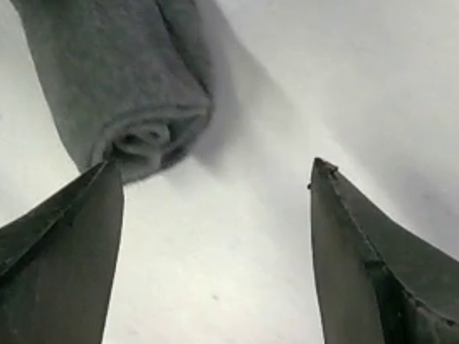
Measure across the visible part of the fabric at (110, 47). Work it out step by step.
Real size ≈ 5.6 cm
Edge pixels: (38, 77), (197, 13)
Size in the image = √((197 - 38)² + (77 - 13)²) = 171 px
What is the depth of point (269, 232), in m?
0.229
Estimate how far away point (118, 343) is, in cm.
26.5
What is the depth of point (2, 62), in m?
0.250
